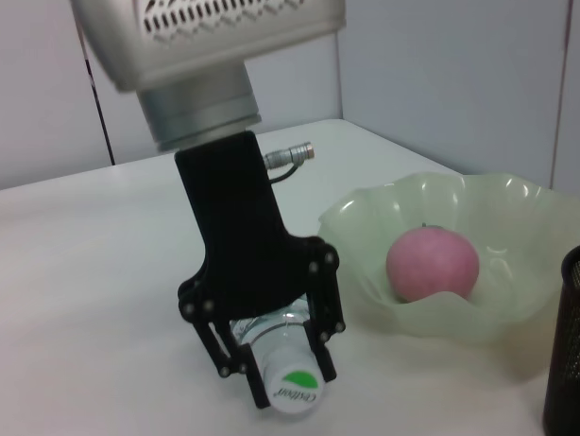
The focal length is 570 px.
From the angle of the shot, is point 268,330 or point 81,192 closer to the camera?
point 268,330

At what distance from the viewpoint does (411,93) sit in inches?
28.97

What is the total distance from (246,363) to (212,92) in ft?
0.503

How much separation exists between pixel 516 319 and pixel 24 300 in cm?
40.4

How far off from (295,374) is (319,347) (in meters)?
0.022

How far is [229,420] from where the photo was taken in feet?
1.169

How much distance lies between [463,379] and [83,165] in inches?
24.96

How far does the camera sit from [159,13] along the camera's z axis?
0.721 ft

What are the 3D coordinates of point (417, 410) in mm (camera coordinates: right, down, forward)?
(77, 117, 349)

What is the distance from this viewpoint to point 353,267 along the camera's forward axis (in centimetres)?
41.3

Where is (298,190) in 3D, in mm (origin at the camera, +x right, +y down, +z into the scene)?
(11, -32, 674)

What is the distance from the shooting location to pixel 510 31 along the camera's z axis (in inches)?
22.22

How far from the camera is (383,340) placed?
0.411 metres

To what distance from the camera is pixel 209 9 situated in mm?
225

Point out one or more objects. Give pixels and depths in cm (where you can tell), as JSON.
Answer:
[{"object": "peach", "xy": [433, 264], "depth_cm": 41.0}, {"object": "cap", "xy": [292, 387], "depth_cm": 32.5}, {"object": "pale green fruit plate", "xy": [514, 310]}]

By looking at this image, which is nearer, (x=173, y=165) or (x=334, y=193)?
(x=334, y=193)

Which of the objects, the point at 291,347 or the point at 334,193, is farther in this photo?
the point at 334,193

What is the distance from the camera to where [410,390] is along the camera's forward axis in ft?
1.198
